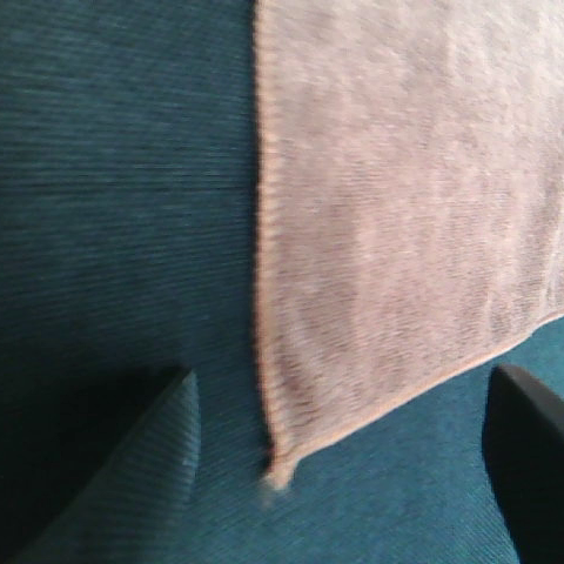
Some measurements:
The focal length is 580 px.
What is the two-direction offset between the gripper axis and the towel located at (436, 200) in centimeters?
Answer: For a straight-on approach to the towel located at (436, 200), shift the end effector 3.3 cm to the right and 2.2 cm up.
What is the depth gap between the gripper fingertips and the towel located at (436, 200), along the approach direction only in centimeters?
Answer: Projected onto the approach axis, the distance from the fingertips to the towel located at (436, 200) comes to 8.3 cm.
